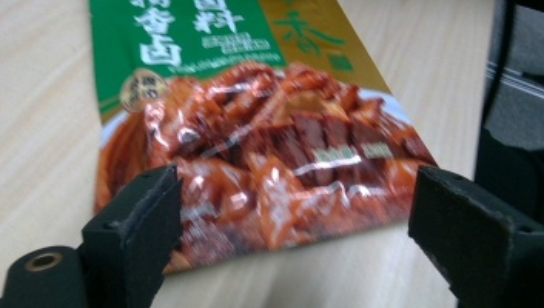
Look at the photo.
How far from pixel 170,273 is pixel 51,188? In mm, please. 68 millimetres
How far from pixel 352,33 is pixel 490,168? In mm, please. 168 millimetres
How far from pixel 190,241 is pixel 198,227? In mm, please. 6 millimetres
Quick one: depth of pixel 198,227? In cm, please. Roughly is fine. 14 centimetres
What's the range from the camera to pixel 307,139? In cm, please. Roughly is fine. 16 centimetres
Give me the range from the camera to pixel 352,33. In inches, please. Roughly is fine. 9 inches
